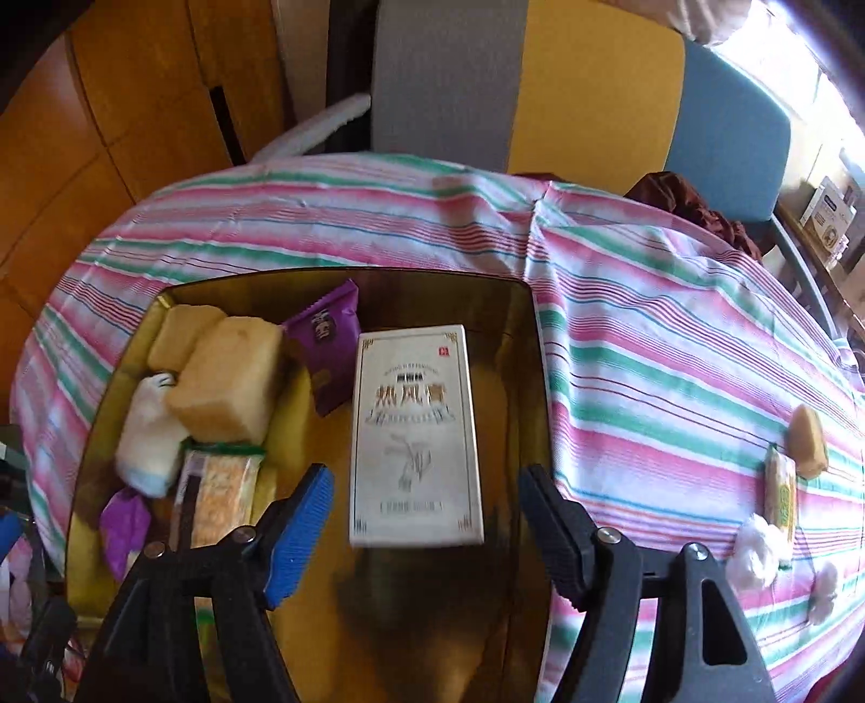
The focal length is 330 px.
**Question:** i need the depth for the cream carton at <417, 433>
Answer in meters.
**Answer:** approximately 0.13 m

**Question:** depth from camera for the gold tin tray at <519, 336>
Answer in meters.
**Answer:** approximately 0.18 m

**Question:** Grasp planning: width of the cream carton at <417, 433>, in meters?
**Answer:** approximately 0.05 m

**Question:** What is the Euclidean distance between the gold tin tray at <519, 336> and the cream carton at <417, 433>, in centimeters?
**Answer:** approximately 9 cm

